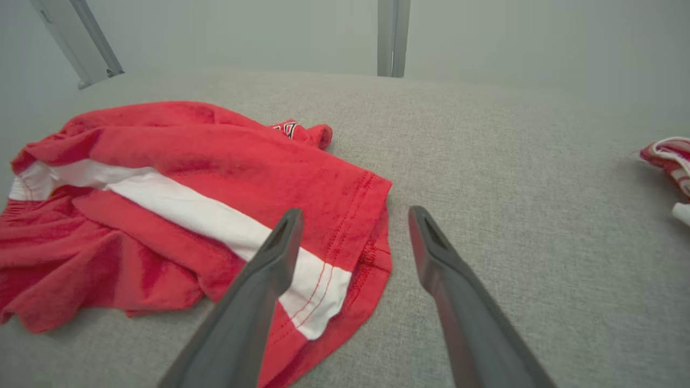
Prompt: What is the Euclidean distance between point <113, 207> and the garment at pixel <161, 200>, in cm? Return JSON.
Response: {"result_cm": 4.0}

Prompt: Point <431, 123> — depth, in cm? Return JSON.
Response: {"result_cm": 26.6}

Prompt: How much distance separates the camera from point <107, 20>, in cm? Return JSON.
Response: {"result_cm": 84.0}

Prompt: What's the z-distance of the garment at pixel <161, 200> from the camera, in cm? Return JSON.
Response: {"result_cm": 15.7}

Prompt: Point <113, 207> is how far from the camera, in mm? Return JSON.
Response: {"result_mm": 166}

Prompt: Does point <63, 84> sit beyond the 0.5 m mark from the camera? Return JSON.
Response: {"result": true}

